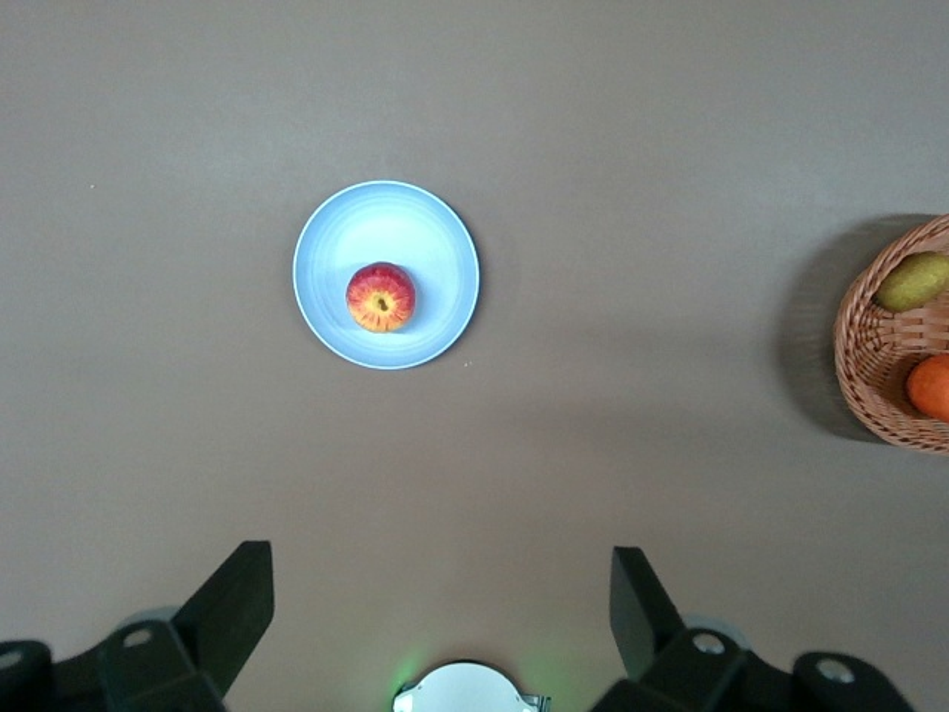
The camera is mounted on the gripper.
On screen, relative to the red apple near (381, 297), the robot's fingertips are lower.
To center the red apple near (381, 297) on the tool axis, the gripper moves 3.5 inches to the left and 3.6 inches up.
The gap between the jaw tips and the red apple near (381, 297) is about 17.3 inches.
